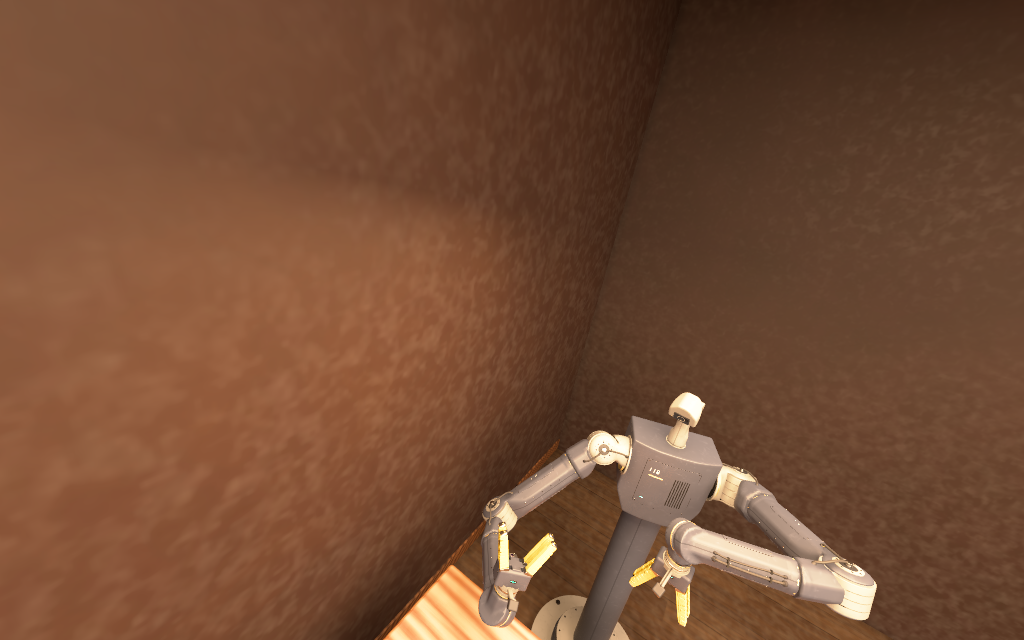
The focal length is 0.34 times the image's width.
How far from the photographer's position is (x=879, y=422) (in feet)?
6.772

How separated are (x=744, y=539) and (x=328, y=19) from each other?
3.395 metres

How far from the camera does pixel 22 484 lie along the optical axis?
58.1 cm

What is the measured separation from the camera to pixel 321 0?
685 millimetres

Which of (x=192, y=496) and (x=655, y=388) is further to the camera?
(x=655, y=388)

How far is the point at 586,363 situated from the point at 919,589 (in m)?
2.228

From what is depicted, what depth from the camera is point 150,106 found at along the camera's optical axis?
554 millimetres

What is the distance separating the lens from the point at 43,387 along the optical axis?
56.3 cm

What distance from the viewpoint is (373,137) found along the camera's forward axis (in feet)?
2.827

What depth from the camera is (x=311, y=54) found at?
70.2cm

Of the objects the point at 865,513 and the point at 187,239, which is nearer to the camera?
the point at 187,239

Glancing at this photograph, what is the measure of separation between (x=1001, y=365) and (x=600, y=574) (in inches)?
82.66

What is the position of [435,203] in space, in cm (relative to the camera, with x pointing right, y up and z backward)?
(-21.9, 33.4, -109.3)

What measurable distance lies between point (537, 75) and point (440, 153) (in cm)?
51.6

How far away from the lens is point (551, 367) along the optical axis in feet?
8.013

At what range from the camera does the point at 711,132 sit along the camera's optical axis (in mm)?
2175

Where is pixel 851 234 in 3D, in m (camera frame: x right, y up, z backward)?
(1.740, 0.438, -1.952)

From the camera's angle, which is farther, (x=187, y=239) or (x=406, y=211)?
(x=406, y=211)

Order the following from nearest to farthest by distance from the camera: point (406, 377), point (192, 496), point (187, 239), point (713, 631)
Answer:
1. point (187, 239)
2. point (192, 496)
3. point (406, 377)
4. point (713, 631)

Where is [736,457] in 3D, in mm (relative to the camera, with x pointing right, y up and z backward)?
(1477, -905, -2506)

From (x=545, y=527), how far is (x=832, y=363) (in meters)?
1.977

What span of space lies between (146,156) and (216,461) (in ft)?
2.007

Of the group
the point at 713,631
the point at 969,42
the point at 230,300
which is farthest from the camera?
the point at 713,631
